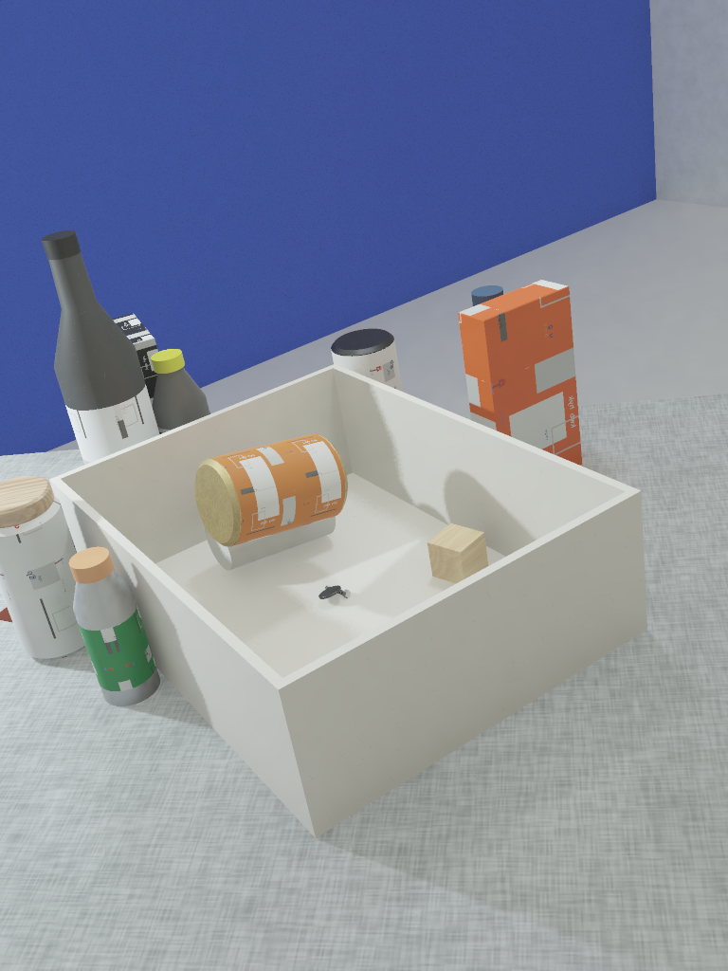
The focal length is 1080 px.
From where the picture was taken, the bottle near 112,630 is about 80.1 cm away.
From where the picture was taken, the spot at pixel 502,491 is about 88.9 cm away.
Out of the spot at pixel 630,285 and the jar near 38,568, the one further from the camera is the spot at pixel 630,285.
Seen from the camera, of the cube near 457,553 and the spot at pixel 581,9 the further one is the spot at pixel 581,9.
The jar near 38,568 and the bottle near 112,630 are 10.1 cm apart.
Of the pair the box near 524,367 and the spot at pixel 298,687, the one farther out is the box near 524,367.
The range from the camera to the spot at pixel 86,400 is 97.4 cm.
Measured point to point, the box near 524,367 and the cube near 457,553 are 19.6 cm apart.
